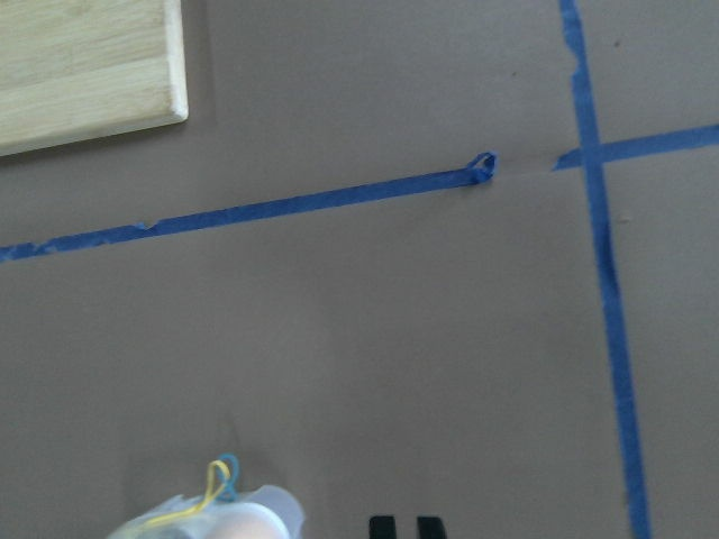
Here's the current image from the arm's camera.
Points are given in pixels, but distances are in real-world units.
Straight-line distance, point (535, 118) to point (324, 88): 12.3 centimetres.
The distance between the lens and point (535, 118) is 28.7 centimetres.
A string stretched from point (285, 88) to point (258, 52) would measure 2.9 centimetres.
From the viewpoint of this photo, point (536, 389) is 28.2 centimetres away.
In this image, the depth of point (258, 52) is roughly 31.7 centimetres.
